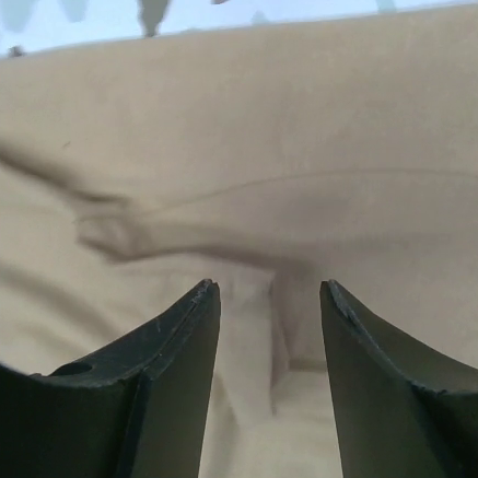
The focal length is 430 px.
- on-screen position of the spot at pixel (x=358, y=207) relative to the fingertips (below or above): above
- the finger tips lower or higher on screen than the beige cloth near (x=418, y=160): lower
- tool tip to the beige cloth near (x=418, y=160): 8.4 cm
